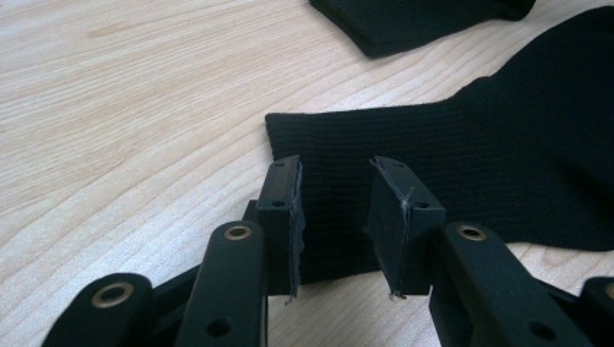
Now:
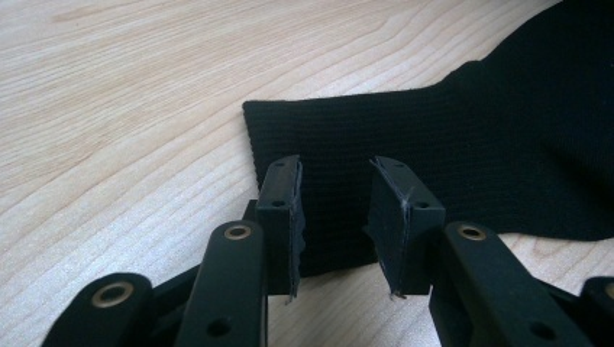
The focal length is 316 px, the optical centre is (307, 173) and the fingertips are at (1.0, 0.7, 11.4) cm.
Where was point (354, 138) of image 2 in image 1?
[369, 149]
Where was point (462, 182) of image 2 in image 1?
[473, 193]
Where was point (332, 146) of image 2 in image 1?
[349, 157]
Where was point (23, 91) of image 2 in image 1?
[62, 102]
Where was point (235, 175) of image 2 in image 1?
[257, 183]
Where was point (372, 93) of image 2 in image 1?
[387, 107]
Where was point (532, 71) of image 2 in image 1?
[541, 87]
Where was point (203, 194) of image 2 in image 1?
[227, 200]
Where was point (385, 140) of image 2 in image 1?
[399, 152]
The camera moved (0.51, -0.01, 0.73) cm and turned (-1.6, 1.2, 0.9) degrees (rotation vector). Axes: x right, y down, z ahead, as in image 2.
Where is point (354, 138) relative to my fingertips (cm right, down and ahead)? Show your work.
In image 1: (369, 149)
Lens distortion: small
Corrected for the turn = (369, 149) rotated by (1.6, -1.2, -0.9) degrees = (362, 139)
Parallax in x = 362 - 354 = 8 px, too small to triangulate
Estimated depth: about 12.5 cm
Right of the camera = (x - centre x) * depth / focal length = (354 - 307) * 12.5 / 316 = 1.9 cm
Down from the camera = (y - centre y) * depth / focal length = (138 - 173) * 12.5 / 316 = -1.4 cm
From the fingertips = (right, down, depth) - fingertips = (1.9, -1.4, 12.5) - (1.0, 0.7, 11.4) = (0.9, -2.1, 1.1) cm
Between the fingers? no
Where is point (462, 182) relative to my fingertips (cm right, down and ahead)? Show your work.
In image 1: (473, 193)
Lens distortion: small
Corrected for the turn = (473, 193) rotated by (1.6, -1.2, -0.9) degrees = (465, 181)
Parallax in x = 465 - 462 = 3 px, too small to triangulate
Estimated depth: about 12.2 cm
Right of the camera = (x - centre x) * depth / focal length = (462 - 307) * 12.2 / 316 = 6.0 cm
Down from the camera = (y - centre y) * depth / focal length = (182 - 173) * 12.2 / 316 = 0.3 cm
From the fingertips = (right, down, depth) - fingertips = (6.0, 0.3, 12.2) - (1.0, 0.7, 11.4) = (5.0, -0.4, 0.8) cm
Between the fingers? no
